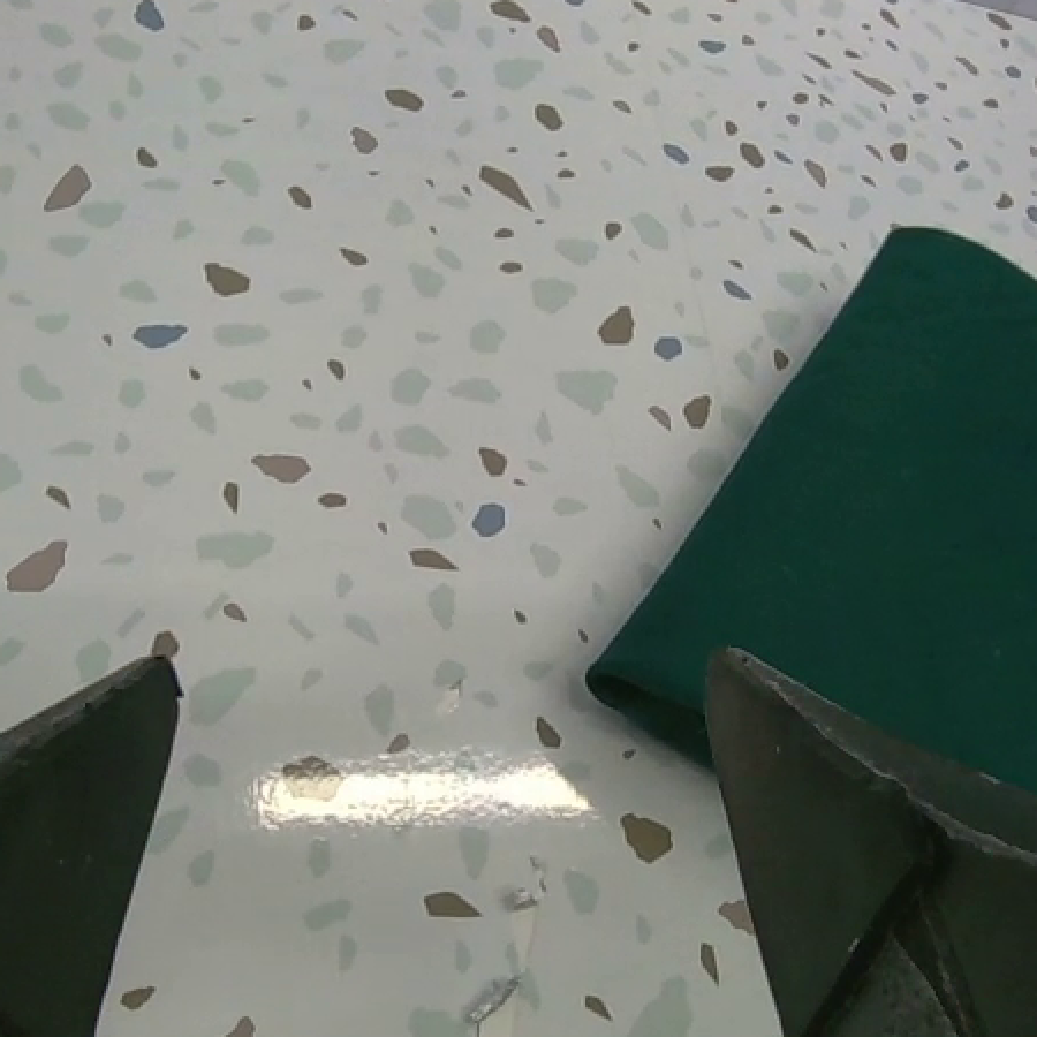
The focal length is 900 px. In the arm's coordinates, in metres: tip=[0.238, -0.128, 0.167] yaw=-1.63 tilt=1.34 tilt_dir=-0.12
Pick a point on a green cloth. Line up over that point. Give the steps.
Green cloth: pixel (955, 535)
Where the gripper would land: (331, 830)
Error right in the picture ≈ 0.210 m
Error up in the picture ≈ 0.101 m
Picture right, in the arm's axes = (cos(yaw), sin(yaw)) = (cos(-1.63), sin(-1.63)) = (-0.059, -0.998)
Picture up, in the arm's axes = (-sin(yaw), cos(yaw)) = (0.998, -0.059)
Move = error right × picture right + error up × picture up = 0.210 × (-0.059, -0.998) + 0.101 × (0.998, -0.059) = (0.088, -0.216) m
Goal = tip + move = (0.238, -0.128) + (0.088, -0.216) = (0.326, -0.344) m
Length of the move = √(0.088² + (-0.216)²) = 0.233 m
Lined up to begin with (within 0.02 m)? 0.233 ≥ 0.02, so no
